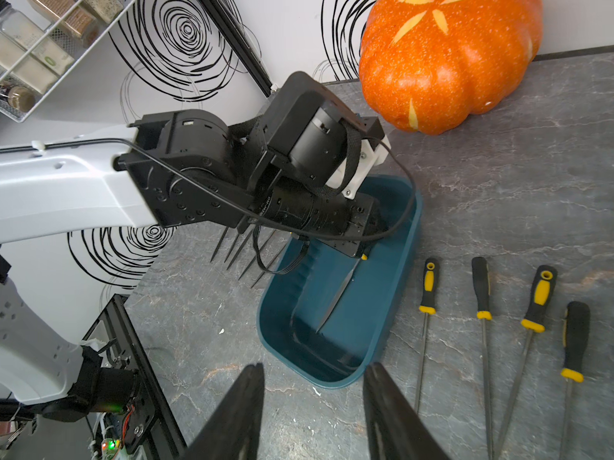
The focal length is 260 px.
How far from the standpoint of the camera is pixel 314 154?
198 mm

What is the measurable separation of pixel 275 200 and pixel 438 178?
268mm

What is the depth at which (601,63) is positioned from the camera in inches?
12.66

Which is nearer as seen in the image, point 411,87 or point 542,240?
point 542,240

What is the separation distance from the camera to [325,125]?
187 millimetres

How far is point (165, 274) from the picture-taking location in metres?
0.63

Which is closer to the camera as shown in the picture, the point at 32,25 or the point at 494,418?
the point at 494,418

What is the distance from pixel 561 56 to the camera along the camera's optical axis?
0.36m

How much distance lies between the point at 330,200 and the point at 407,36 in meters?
0.24

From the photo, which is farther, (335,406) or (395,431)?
(335,406)

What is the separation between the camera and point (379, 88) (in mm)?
363

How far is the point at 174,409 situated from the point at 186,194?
0.40m

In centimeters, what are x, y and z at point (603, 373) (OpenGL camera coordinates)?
(24.4, -11.0, -20.7)

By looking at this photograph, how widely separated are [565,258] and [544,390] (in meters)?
0.12

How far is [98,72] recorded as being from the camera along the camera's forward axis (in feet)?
1.90

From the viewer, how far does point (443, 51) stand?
0.996ft

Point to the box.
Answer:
[390,279]

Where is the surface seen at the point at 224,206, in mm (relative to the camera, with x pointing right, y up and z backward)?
(-62, 16, -195)
